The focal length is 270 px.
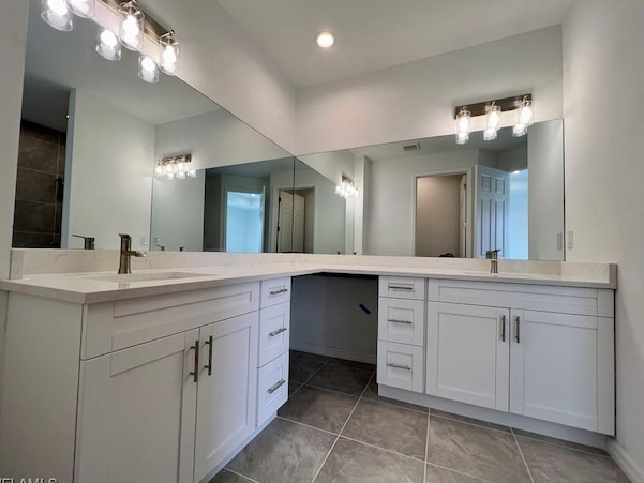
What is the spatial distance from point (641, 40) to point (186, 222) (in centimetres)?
235

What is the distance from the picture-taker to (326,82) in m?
2.64

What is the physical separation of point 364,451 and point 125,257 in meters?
1.45

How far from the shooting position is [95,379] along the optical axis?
68 centimetres

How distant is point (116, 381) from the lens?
74cm

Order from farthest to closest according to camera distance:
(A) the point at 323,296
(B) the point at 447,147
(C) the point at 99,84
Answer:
(A) the point at 323,296, (B) the point at 447,147, (C) the point at 99,84

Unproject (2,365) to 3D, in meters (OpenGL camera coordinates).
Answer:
(-1.03, -0.40, -0.84)

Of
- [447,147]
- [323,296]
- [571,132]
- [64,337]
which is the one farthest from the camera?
[323,296]

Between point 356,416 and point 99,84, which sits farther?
point 356,416

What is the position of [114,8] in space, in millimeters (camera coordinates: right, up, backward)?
(-965, 1081, -1221)

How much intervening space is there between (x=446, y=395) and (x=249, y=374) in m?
1.18

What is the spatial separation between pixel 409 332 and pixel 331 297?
0.98 m

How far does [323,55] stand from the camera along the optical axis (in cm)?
230

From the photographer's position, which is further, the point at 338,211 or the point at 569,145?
the point at 338,211

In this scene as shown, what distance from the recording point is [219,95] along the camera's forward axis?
184 cm

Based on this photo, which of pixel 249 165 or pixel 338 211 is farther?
pixel 338 211

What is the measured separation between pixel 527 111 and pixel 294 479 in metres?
2.64

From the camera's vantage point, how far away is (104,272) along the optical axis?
118 cm

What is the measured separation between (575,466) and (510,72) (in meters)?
2.45

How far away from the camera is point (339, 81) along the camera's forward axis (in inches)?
102

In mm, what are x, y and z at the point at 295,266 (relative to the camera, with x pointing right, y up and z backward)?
(-229, -208, -2233)

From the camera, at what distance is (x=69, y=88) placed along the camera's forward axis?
1.07 m

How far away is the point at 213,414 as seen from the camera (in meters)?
1.04
